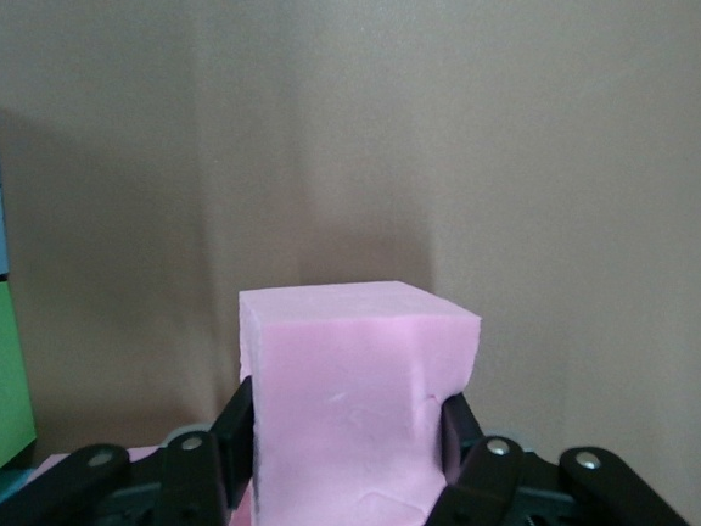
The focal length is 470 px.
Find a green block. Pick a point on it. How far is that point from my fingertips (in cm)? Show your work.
Where the fingertips would meet: pixel (351, 417), depth: about 16.4 cm
Green block: pixel (10, 421), depth: about 16.4 cm
Ahead = object depth - fingertip depth = 16.4 - 16.4 = 0.0 cm
Right of the fingertips: about -12.0 cm
Down from the fingertips: about 0.2 cm
Straight-line distance = sqrt(ahead^2 + right^2 + down^2) = sqrt(0.0^2 + (-12.0)^2 + 0.2^2) = 12.0 cm
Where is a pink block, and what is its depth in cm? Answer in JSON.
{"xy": [357, 364], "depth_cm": 12.4}
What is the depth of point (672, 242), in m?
0.20
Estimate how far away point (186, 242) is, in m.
0.18
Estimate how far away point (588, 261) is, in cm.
20.0
